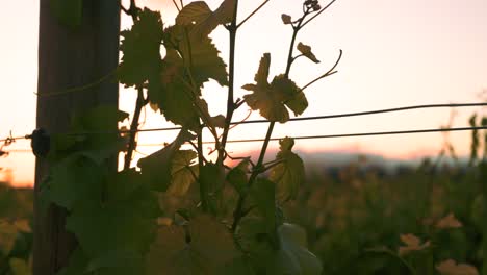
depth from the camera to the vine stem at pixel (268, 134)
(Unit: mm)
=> 1323 mm
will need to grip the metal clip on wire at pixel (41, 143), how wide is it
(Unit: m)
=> 0.026 m
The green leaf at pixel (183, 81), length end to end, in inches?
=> 4.6 in
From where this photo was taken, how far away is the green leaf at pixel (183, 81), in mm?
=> 1306 mm
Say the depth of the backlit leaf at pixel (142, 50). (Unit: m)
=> 1.304 m
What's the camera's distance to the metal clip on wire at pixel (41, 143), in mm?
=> 1428 mm
